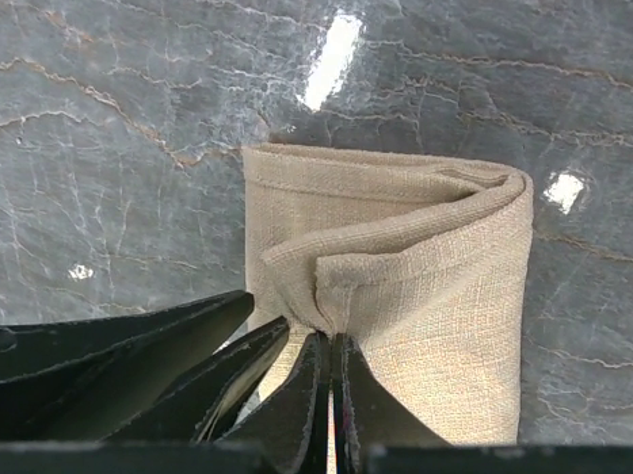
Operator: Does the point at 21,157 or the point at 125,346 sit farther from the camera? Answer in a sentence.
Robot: Comparing the point at 125,346 and the point at 21,157, the more distant object is the point at 21,157.
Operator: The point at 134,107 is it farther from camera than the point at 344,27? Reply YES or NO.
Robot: YES
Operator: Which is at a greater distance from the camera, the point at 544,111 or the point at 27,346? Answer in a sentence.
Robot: Comparing the point at 544,111 with the point at 27,346, the object at greater depth is the point at 544,111.
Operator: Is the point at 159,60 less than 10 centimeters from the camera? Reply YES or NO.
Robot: NO
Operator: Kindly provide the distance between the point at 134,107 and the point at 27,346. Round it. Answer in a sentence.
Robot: Going straight from the point at 134,107 to the point at 27,346 covers 11 centimeters.
